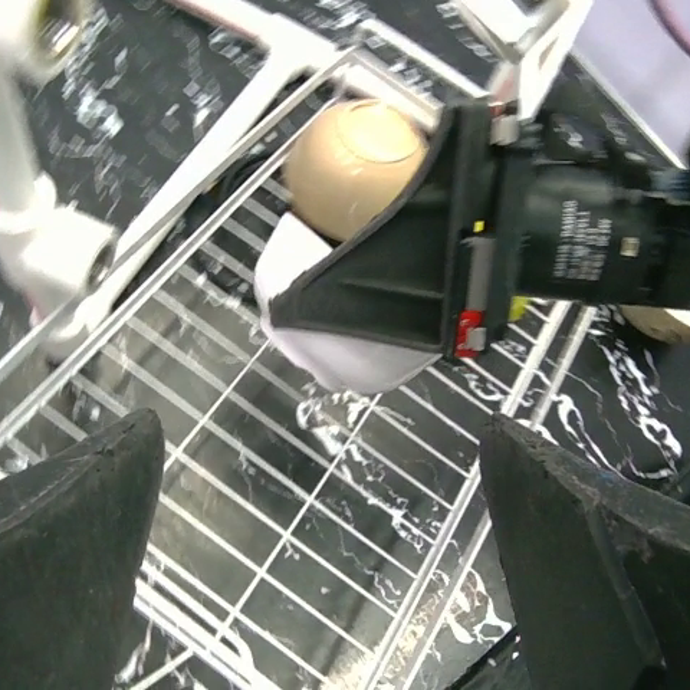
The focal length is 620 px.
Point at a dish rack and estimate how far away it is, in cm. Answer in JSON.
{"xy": [321, 523], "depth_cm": 43.3}
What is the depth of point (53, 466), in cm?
10.5
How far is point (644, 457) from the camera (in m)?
0.522
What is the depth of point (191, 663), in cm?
37.8
